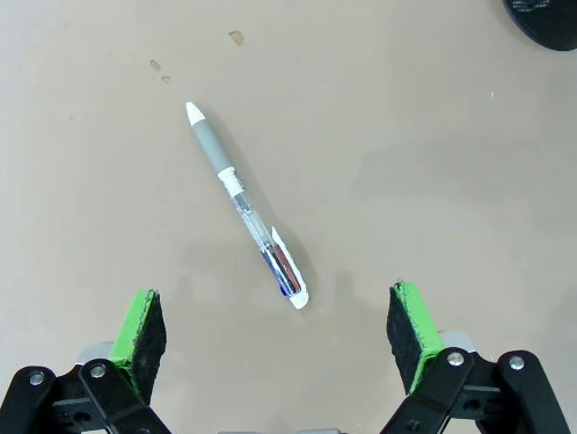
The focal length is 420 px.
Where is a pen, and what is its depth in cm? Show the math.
Location: (245, 204)
Opposite edges: (191, 102), (304, 306)
Size in pixels = √((304 - 191)² + (306 - 102)²) = 233 px
Physical size ≈ 13.9 cm
Depth = focal length · physical size / size in pixels = 420 · 13.9 / 233 = 25.1 cm
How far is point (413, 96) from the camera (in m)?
0.242
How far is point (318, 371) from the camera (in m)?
0.232
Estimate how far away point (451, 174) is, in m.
0.234
